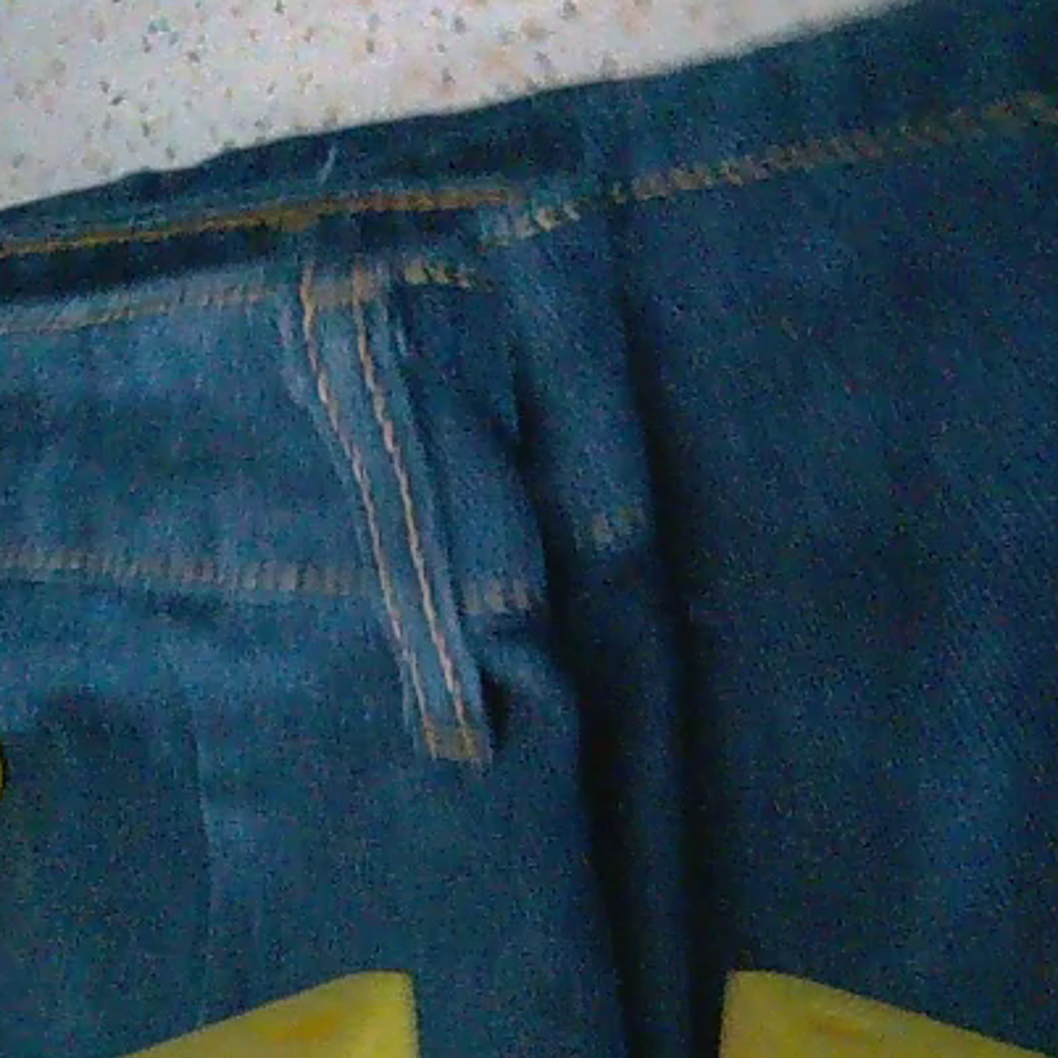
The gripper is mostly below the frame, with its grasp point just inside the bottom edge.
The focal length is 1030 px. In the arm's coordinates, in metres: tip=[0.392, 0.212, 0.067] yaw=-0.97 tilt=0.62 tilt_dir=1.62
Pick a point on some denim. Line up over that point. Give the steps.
Denim: pixel (577, 554)
Spot straight below the gripper: (757, 864)
Error right in the picture ≈ -0.023 m
Error up in the picture ≈ 0.040 m
Picture right, in the arm's axes = (cos(yaw), sin(yaw)) = (cos(-0.97), sin(-0.97)) = (0.565, -0.825)
Picture up, in the arm's axes = (-sin(yaw), cos(yaw)) = (0.825, 0.565)
Move = error right × picture right + error up × picture up = -0.023 × (0.565, -0.825) + 0.040 × (0.825, 0.565) = (0.020, 0.042) m
Target = tip + move = (0.392, 0.212) + (0.020, 0.042) = (0.412, 0.254) m
Length of the move = √(0.020² + 0.042²) = 0.047 m
Already lined up (within 0.02 m)? 0.047 ≥ 0.02, so no
